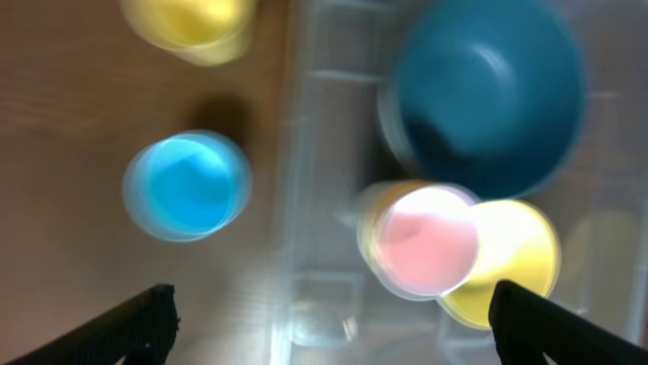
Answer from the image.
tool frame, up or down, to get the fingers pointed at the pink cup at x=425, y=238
Down
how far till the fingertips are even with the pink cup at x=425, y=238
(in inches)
4.5 in
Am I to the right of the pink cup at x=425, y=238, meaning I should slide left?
No
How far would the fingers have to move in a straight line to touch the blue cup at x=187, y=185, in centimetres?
25.9 cm
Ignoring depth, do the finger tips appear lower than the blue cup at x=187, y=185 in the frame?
Yes
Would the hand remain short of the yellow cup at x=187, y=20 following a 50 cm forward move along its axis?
No
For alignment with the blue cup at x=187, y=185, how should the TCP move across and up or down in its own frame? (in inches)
Left 5.3 in, down 2.7 in
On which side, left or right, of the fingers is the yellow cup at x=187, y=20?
Left
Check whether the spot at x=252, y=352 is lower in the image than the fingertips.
Yes
